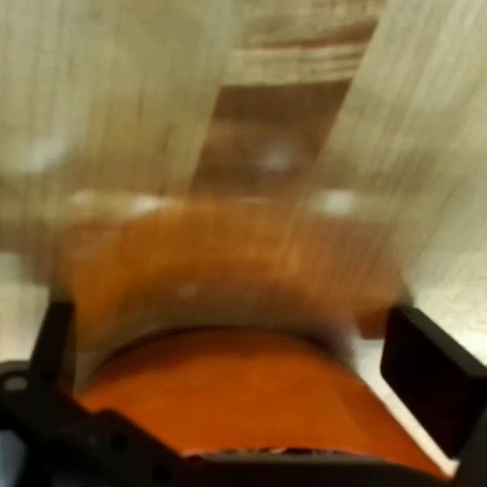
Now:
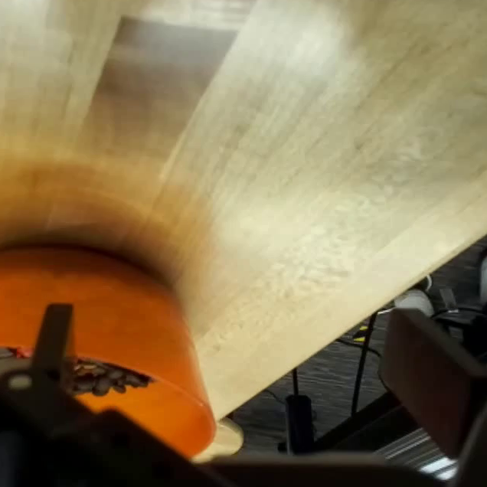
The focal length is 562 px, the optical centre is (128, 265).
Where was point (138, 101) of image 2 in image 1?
[243, 181]
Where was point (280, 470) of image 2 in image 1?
on the gripper
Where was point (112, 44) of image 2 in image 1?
[212, 119]
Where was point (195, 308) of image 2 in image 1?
hidden
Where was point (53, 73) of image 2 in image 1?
[145, 165]
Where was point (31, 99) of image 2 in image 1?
[120, 200]
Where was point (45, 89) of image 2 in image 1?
[136, 186]
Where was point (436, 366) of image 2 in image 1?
on the gripper
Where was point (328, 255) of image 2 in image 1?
[474, 336]
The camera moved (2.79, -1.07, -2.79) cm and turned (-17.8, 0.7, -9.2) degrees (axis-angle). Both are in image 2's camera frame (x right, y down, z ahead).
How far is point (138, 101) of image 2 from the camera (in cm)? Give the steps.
Match in image 1: (243, 181)
Lens distortion: small
With the camera's turn undone = (243, 181) rotated by (17.8, -0.7, 9.2) degrees = (275, 11)
Parallax in x = 275 - 138 = 137 px
Pixels from centre = 275 - 128 = 147 px
Depth = (focal length × move right - pixels from centre × move ahead) / parallax = (562 × 2.79 - 147 × (-2.79)) / 137 = (1567.98 - (-410.13)) / 137 = 1978.11 / 137 = 14.4 cm
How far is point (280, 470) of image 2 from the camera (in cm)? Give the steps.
Match in image 1: it moves with the camera, so can't triangulate
Depth ≈ 9.4 cm
